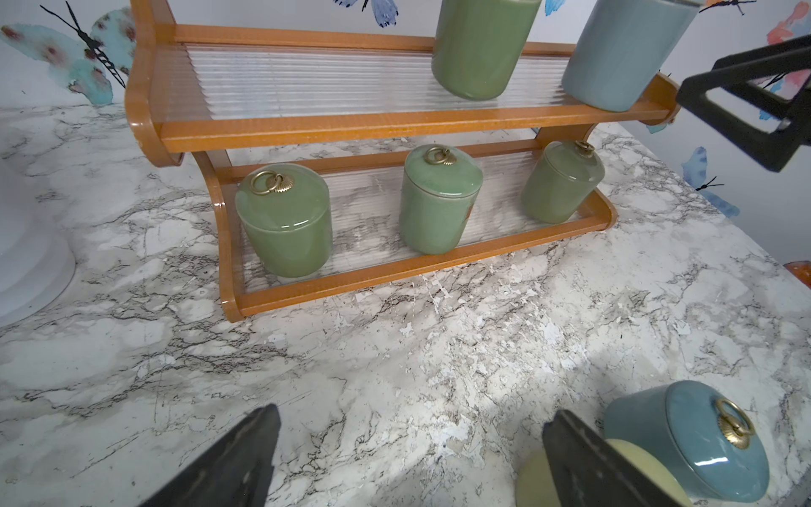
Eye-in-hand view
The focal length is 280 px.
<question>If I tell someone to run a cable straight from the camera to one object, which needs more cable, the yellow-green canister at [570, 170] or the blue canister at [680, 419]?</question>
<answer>the yellow-green canister</answer>
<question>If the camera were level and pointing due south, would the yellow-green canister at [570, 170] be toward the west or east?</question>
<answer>west</answer>
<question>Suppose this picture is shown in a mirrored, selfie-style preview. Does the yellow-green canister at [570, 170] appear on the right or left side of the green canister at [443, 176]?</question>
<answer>left</answer>
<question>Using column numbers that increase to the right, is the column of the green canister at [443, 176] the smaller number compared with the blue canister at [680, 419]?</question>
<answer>yes</answer>
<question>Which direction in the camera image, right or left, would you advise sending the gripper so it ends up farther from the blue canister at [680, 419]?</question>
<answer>left</answer>
